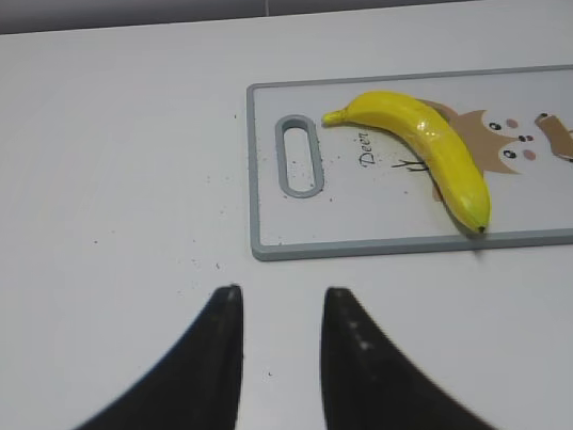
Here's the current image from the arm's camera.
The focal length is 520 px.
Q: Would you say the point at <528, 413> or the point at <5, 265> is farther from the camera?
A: The point at <5, 265>.
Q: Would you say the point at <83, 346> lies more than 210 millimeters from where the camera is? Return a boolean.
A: True
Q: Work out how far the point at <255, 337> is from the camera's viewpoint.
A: 371 millimeters.
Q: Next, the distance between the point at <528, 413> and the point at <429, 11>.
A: 483 millimeters.
